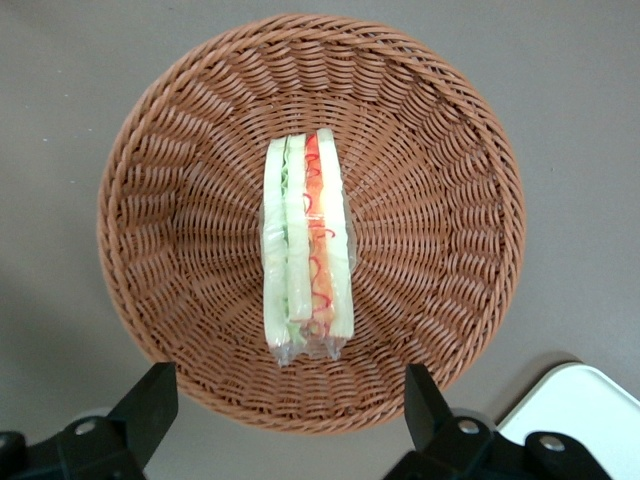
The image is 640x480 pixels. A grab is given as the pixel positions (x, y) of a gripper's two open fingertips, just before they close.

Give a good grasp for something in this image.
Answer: [[229, 262], [383, 256]]

